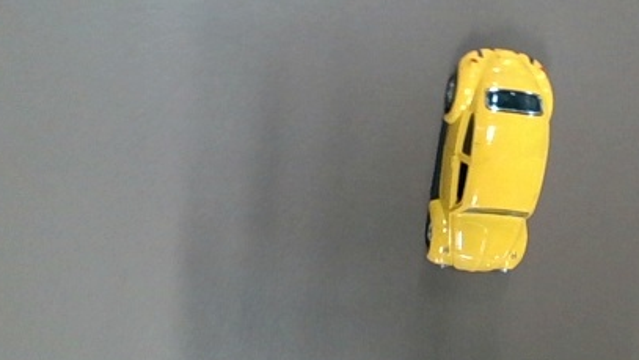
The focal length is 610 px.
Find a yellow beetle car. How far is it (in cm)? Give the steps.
Location: (500, 96)
Edge pixels: (474, 270), (507, 51)
Apparent size = √((507 - 474)² + (270 - 51)²) = 221 px
Actual size ≈ 10.6 cm
Depth = focal length × actual size / apparent size = 610 × 10.6 / 221 = 29.3 cm
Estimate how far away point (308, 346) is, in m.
0.311
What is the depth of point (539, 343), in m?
0.329
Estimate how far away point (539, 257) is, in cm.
31.7
